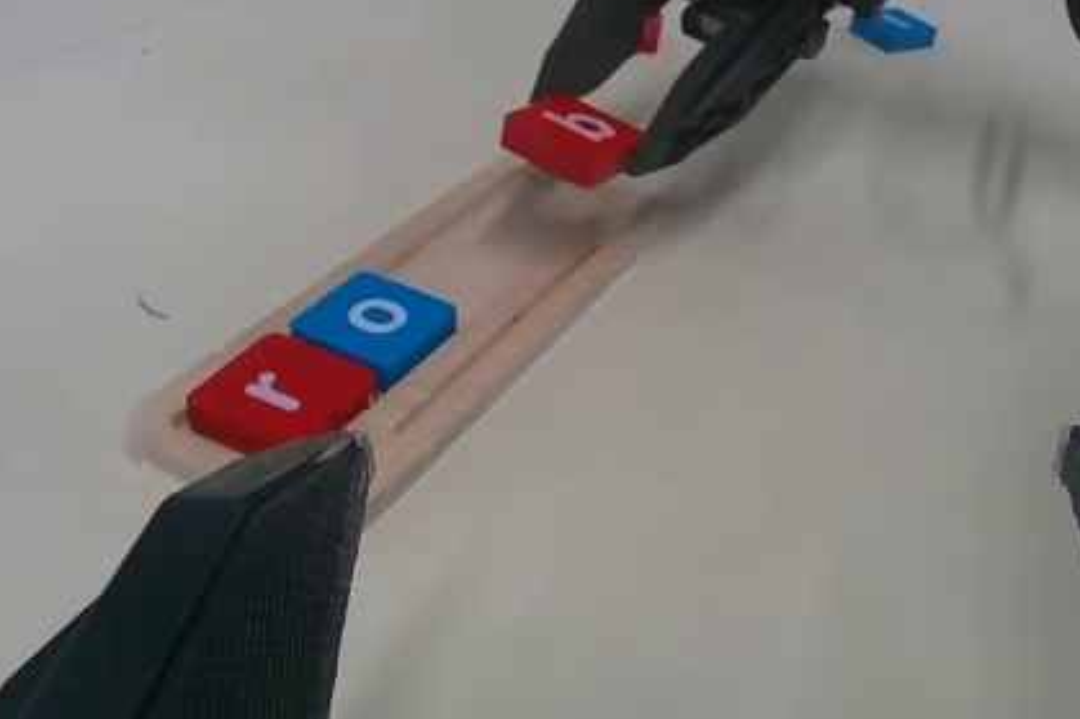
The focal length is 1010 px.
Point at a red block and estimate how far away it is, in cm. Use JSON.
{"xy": [284, 393], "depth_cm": 19.9}
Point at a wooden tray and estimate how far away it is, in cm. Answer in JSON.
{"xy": [519, 246], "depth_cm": 27.2}
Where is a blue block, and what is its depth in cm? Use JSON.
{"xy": [382, 323], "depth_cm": 22.0}
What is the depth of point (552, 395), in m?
0.230
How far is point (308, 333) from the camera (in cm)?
21.3
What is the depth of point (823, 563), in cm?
19.9
